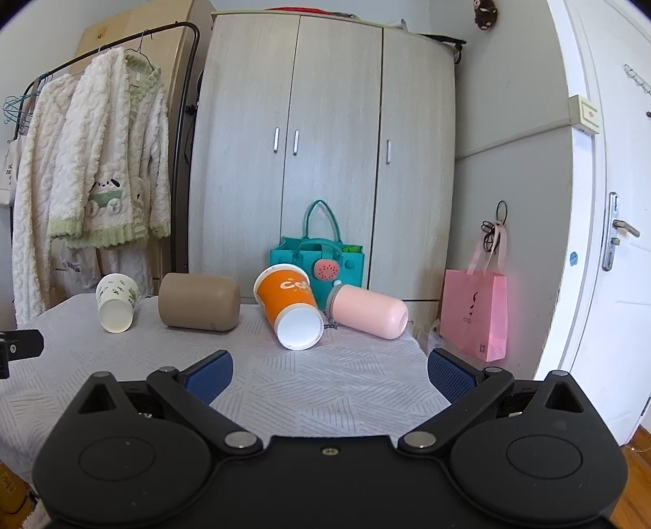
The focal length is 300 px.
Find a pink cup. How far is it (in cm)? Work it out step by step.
Position in the image: (369, 309)
Edges: (327, 300), (407, 323)
Size in the image = √((407 − 327)² + (323 − 300)²) = 83 px
Actual size ≈ 12.1 cm
Depth = focal length × actual size ÷ size in the image = 300 × 12.1 ÷ 83 = 43.7 cm
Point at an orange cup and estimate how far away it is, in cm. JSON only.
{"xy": [290, 309], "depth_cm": 35.8}
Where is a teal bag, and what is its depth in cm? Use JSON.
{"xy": [319, 259], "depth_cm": 92.4}
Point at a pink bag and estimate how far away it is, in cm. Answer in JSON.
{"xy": [475, 313], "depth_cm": 88.1}
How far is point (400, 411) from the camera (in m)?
0.263
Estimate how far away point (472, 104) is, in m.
1.001
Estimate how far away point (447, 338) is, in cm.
104.1
